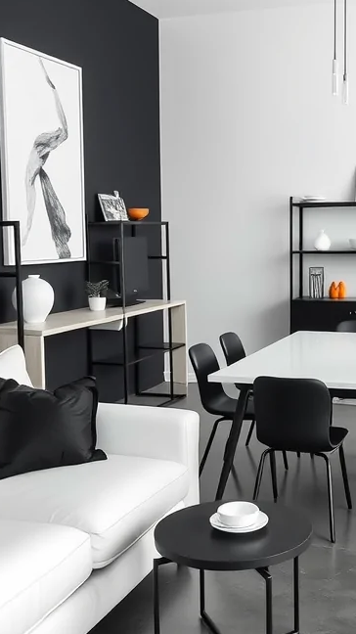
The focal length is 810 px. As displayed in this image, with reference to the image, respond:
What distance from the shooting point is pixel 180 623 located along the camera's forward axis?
2916 millimetres

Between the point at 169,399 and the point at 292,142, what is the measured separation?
2.58m

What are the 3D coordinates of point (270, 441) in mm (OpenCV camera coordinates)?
(434, 585, 3787)

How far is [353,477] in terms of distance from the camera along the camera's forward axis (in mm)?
4605

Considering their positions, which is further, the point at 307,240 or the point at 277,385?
the point at 307,240

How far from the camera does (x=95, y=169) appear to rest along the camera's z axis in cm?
637

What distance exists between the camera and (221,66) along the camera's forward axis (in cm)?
739

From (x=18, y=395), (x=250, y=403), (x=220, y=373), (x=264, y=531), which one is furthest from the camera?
(x=250, y=403)

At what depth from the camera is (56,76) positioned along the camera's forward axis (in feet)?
18.6

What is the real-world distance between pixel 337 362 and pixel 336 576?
1241 millimetres

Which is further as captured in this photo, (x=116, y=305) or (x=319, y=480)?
(x=116, y=305)

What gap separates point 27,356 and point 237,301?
3175mm

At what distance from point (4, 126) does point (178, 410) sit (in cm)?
252

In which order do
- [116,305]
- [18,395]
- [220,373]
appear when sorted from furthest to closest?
[116,305] → [220,373] → [18,395]

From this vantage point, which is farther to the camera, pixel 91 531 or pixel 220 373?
pixel 220 373

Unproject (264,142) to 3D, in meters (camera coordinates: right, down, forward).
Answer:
(0.80, -1.61, 7.34)

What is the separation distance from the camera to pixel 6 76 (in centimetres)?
504

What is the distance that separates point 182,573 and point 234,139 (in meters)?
4.92

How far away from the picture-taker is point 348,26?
6942 mm

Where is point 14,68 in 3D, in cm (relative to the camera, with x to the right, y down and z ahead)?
(-105, -159, 514)

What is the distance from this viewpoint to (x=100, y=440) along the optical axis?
3521mm

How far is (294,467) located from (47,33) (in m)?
3.39

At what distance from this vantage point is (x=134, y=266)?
628cm
